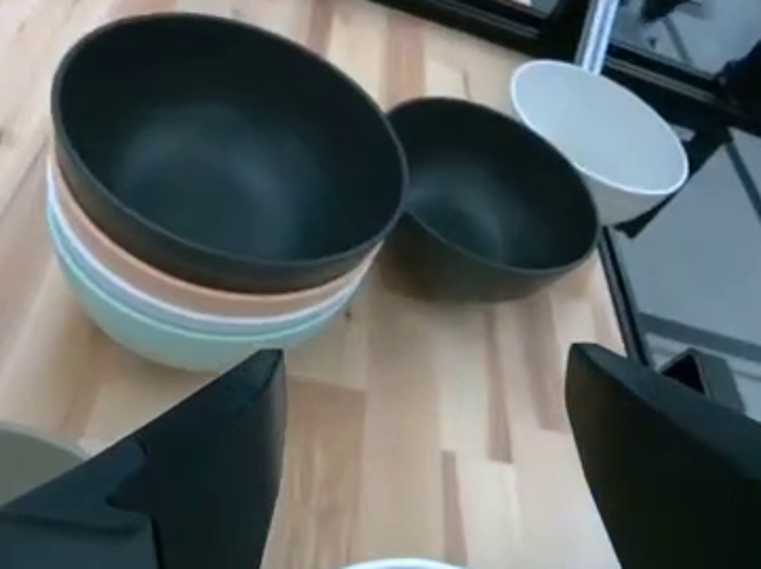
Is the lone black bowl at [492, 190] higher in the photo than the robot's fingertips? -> yes
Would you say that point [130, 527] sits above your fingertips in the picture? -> no
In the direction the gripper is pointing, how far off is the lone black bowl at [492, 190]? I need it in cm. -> 37.3
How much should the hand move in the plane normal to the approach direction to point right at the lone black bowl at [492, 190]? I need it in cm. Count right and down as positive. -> 8.1, 6.5
